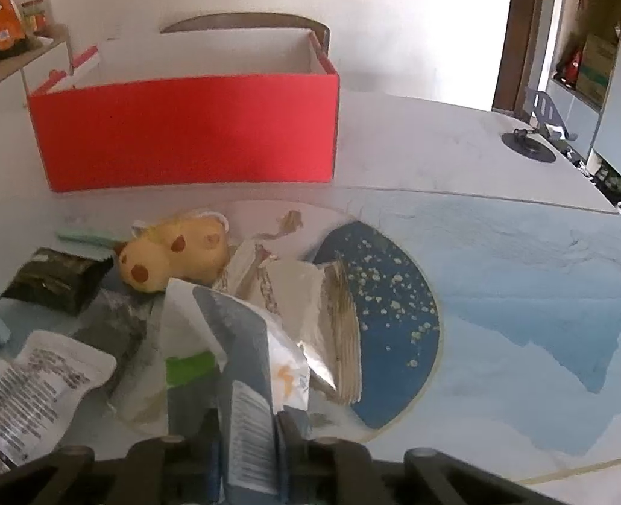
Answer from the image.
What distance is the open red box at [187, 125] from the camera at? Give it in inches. 14.3 inches.
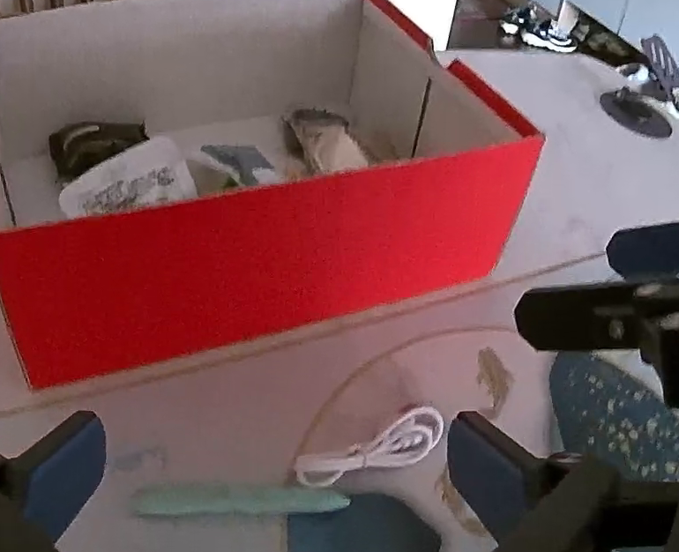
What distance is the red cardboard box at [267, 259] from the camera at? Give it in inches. 11.7 inches.
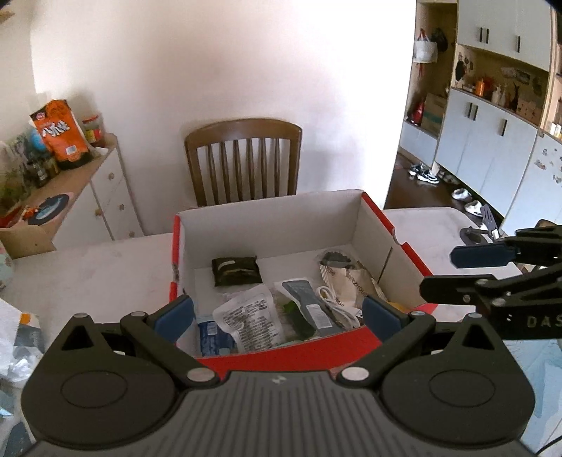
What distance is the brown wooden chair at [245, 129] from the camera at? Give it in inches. 36.9 inches.
